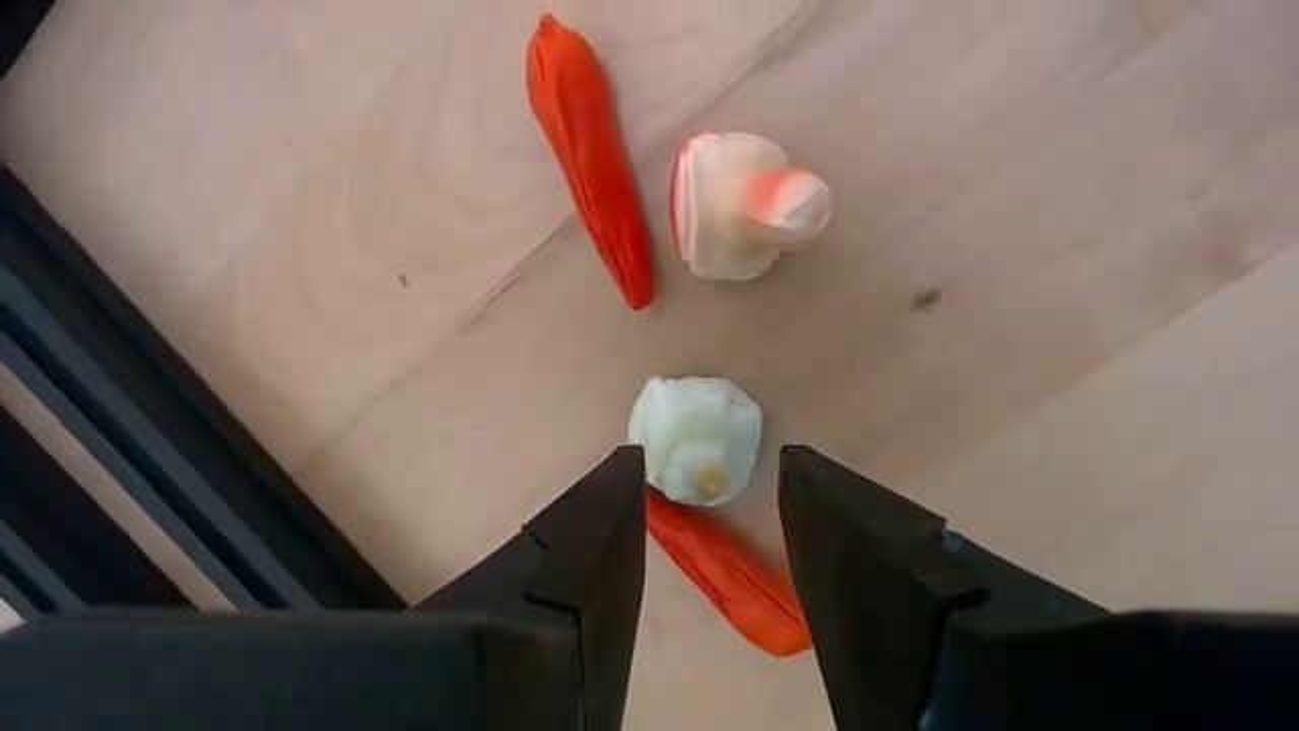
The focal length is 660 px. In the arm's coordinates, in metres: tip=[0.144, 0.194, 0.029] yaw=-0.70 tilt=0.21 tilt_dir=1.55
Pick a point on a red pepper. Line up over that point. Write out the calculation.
Red pepper: at (571, 94)
Where the gripper would land: (721, 443)
Error right in the image ≈ -0.029 m
Error up in the image ≈ 0.068 m
Image right, in the arm's axes = (cos(yaw), sin(yaw)) = (cos(-0.70), sin(-0.70)) = (0.765, -0.644)
Image up, in the arm's axes = (-sin(yaw), cos(yaw)) = (0.644, 0.765)
Move = error right · image right + error up · image up = -0.029 · (0.765, -0.644) + 0.068 · (0.644, 0.765) = (0.022, 0.071) m
New position = tip + move = (0.144, 0.194) + (0.022, 0.071) = (0.166, 0.265) m
Distance to move = √(0.022² + 0.071²) = 0.074 m
Lined up before the move (within 0.02 m)? 0.074 ≥ 0.02, so no
